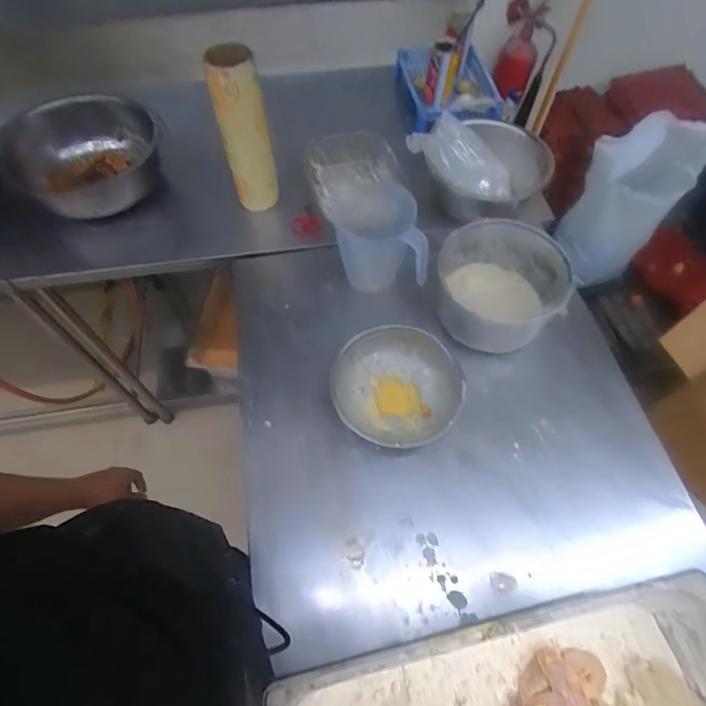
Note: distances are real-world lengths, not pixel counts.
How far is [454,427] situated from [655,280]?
5.081 feet

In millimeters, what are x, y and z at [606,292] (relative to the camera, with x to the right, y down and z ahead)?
(1080, -258, 1896)

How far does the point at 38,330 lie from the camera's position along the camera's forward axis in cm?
150.6

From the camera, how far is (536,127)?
161.8cm

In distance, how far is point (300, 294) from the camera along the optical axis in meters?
0.966

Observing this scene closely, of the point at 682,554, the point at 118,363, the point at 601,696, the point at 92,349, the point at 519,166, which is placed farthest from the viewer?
the point at 118,363

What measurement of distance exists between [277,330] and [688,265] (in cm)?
183.0

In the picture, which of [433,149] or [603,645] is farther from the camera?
[433,149]

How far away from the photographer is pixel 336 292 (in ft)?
3.109

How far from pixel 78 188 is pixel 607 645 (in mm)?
1246

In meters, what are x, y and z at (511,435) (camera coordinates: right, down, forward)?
(0.273, 0.142, 0.767)

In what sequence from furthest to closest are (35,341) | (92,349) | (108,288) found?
1. (108,288)
2. (35,341)
3. (92,349)

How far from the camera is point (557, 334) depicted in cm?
80.3

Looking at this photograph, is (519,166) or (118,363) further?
(118,363)

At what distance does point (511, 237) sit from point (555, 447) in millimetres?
401

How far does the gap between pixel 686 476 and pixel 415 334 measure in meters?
1.251

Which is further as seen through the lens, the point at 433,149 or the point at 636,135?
the point at 636,135

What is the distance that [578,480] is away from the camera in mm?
736

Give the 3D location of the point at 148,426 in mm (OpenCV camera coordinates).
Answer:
(-771, 275, 1673)

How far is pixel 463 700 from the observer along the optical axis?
56.8 centimetres

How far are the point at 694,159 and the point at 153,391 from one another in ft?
6.228

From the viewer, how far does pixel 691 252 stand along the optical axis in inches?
73.36

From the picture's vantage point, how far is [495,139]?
103.8cm
